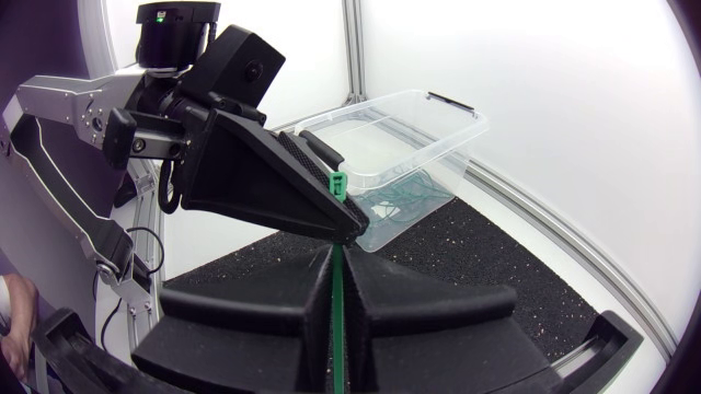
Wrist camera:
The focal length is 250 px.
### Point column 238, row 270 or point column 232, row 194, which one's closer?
point column 232, row 194

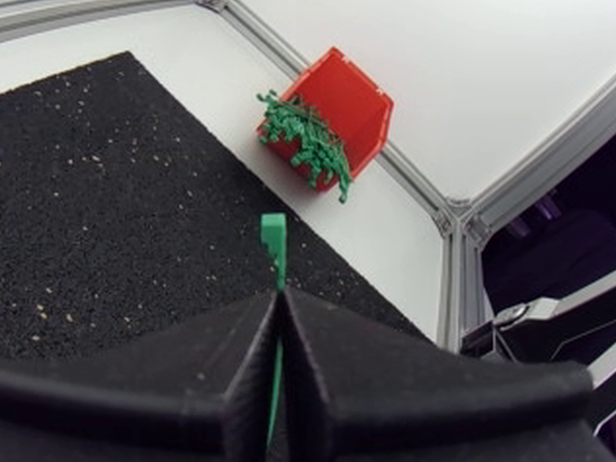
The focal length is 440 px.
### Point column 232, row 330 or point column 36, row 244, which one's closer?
point column 232, row 330

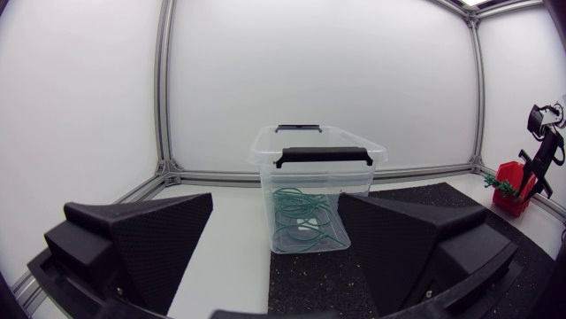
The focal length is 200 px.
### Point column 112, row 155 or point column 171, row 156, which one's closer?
point column 112, row 155

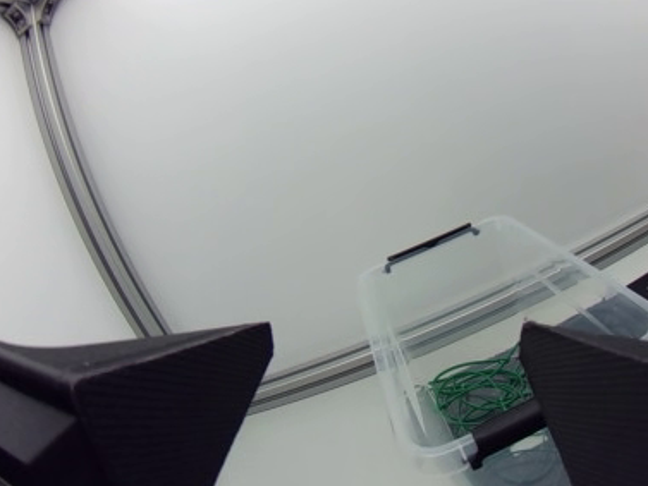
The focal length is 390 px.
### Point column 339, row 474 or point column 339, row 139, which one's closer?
point column 339, row 474

